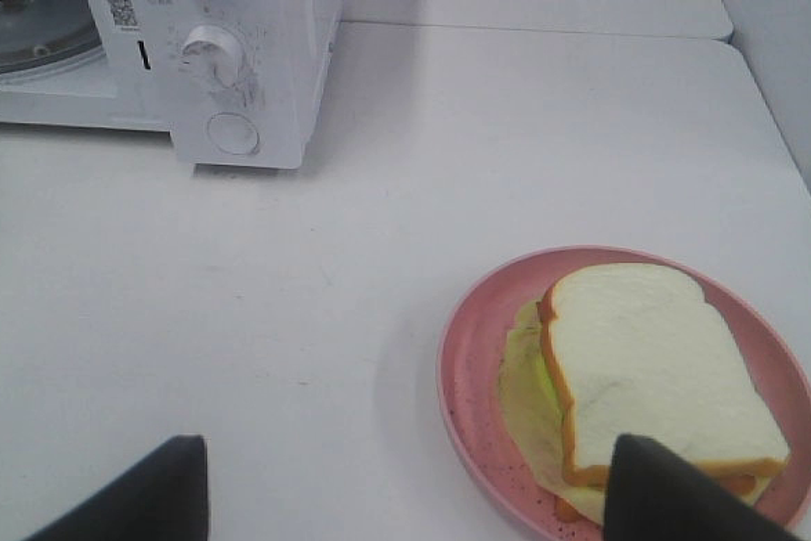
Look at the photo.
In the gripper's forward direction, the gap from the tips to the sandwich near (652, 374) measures 22.1 centimetres.
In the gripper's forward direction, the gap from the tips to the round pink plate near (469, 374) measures 26.9 centimetres.
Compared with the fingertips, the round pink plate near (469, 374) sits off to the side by 4.1 centimetres right.
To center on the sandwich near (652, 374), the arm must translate right.
